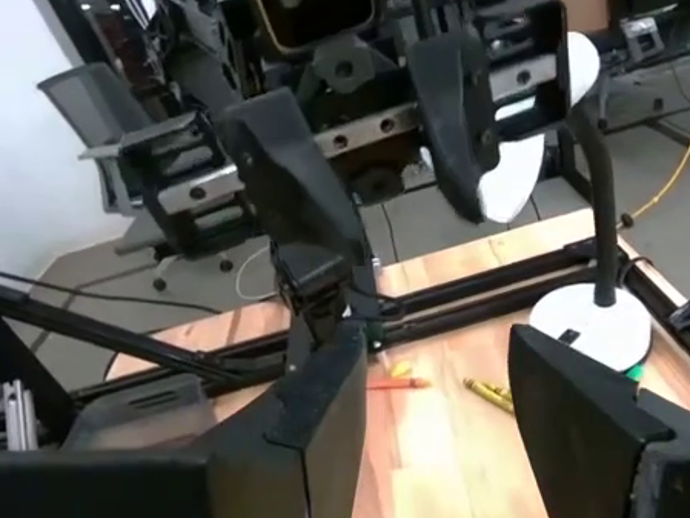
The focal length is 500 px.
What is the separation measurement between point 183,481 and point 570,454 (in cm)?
6.1

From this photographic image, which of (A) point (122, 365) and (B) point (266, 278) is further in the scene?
(B) point (266, 278)

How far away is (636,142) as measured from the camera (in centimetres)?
255.0

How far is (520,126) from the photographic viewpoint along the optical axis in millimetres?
221

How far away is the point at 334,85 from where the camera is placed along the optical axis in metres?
0.205

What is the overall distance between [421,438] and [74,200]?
341.0cm

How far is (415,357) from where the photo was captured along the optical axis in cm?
58.9

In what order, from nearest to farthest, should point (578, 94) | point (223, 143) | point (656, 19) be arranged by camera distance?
point (223, 143), point (578, 94), point (656, 19)

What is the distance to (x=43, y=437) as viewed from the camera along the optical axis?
65.1 centimetres

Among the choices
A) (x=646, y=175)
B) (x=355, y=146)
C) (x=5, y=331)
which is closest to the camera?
(x=355, y=146)

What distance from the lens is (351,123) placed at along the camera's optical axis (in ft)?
0.681

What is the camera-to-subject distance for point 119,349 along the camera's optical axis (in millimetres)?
605

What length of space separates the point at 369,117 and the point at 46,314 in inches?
20.45

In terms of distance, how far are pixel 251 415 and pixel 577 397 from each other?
0.047 meters

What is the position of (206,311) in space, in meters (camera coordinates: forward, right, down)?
(2.486, -0.658, 0.252)

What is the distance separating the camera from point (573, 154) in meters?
2.382

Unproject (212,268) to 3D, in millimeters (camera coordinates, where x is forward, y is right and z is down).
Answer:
(2864, -725, 51)

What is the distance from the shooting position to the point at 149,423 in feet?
1.921

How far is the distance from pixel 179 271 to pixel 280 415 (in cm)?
306.8

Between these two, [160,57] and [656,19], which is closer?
[160,57]

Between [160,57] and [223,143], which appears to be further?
[160,57]

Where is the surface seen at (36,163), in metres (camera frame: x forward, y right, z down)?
(3.197, -1.850, -0.575)

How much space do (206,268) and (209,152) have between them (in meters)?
2.780
